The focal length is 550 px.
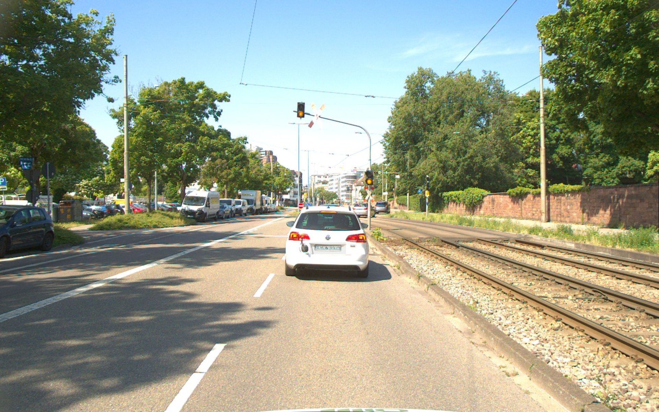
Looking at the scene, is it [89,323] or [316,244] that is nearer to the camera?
[89,323]

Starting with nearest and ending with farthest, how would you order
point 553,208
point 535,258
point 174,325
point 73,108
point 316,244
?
1. point 174,325
2. point 316,244
3. point 535,258
4. point 73,108
5. point 553,208

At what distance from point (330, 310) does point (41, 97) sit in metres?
17.6

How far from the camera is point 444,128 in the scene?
66385 millimetres

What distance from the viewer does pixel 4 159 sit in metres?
34.0

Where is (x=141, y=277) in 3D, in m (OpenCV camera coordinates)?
(-3.81, 1.41, 10.93)

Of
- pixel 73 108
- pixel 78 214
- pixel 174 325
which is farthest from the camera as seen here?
pixel 78 214

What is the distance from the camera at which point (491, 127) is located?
229 ft

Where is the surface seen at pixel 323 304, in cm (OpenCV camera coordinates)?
(-17, 146, 835)

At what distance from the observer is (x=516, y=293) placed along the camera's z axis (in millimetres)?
9443

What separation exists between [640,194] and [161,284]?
23270 mm

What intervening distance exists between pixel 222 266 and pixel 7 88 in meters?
11.0

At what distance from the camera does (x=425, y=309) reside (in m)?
8.13

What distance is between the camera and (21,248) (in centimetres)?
1746

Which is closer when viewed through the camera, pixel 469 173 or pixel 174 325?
pixel 174 325

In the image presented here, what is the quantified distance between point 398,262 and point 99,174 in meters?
70.2

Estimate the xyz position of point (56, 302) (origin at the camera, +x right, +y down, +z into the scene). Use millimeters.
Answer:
(-4064, 1398, 8099)

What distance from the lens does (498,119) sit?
68.3m

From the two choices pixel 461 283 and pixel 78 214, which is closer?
pixel 461 283

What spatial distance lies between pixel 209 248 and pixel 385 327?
12189 millimetres

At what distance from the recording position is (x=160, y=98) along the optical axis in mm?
39908

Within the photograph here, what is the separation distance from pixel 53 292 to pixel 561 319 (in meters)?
7.90

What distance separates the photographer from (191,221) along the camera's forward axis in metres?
41.6
